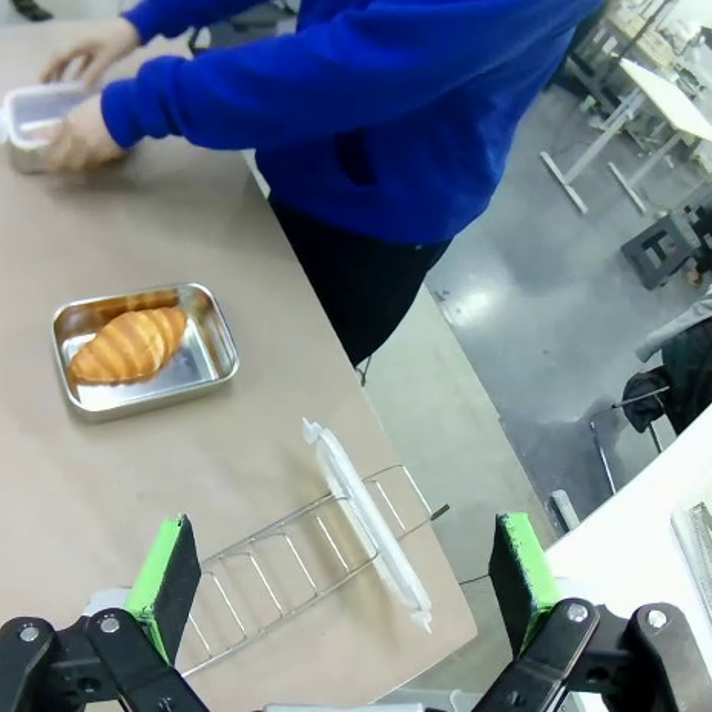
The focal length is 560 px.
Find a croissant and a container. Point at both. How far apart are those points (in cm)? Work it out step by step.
Croissant: pixel (138, 342), depth ≈ 57.4 cm
Container: pixel (206, 362), depth ≈ 63.7 cm
Gap in the image plane ≈ 6.6 cm
Depth gap = 63.7 - 57.4 = 6.3 cm
Total distance = √(gap in the image plane² + depth gap²) = √(6.6² + 6.3²) = 9.1 cm
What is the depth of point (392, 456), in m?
0.668
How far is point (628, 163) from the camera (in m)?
3.810
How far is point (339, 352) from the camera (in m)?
0.715
